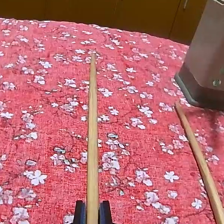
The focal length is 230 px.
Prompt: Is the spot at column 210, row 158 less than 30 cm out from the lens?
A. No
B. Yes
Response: B

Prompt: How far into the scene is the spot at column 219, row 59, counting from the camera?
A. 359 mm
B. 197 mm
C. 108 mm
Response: B

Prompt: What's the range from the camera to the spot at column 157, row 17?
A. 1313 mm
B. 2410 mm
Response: A

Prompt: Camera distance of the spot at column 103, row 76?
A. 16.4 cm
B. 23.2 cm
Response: B

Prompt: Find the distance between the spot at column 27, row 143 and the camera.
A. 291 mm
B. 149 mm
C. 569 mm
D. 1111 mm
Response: B

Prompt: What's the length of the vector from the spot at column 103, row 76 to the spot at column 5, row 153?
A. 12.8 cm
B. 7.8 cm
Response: A

